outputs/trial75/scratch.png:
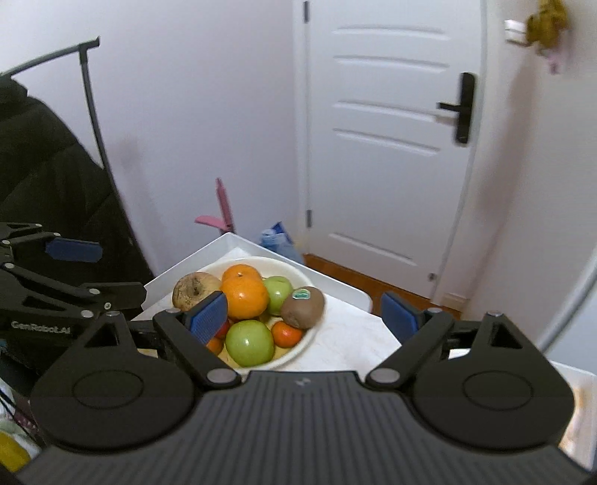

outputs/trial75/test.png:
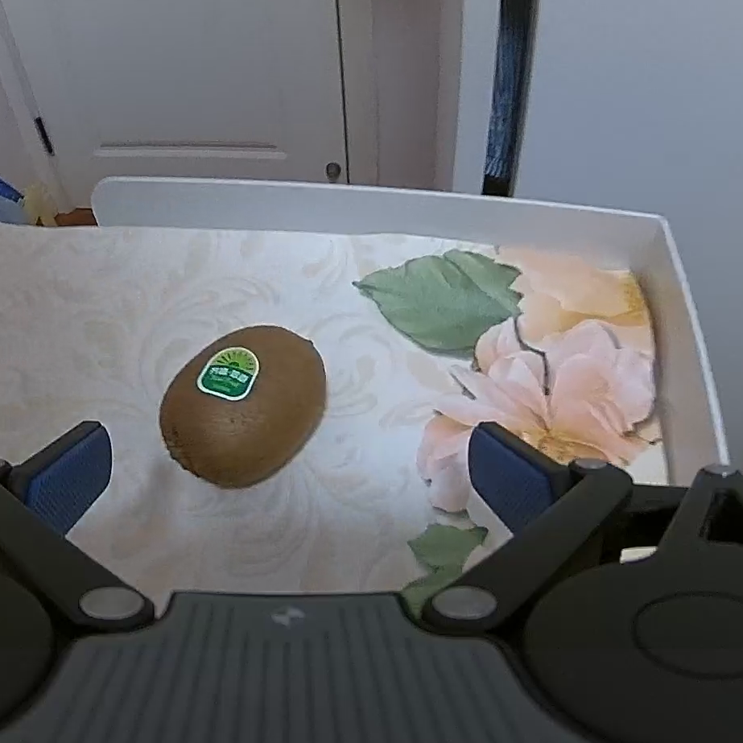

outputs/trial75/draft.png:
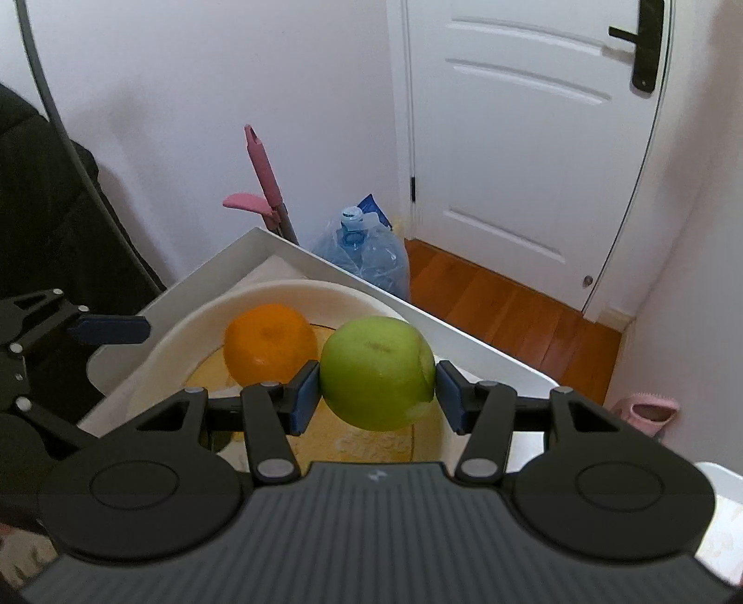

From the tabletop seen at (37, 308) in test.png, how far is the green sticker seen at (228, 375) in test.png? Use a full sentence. distance from the tabletop seen at (37, 308) in test.png to the green sticker seen at (228, 375) in test.png is roughly 133mm
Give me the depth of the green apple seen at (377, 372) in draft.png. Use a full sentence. Seen from the camera, the green apple seen at (377, 372) in draft.png lies at a depth of 118mm.
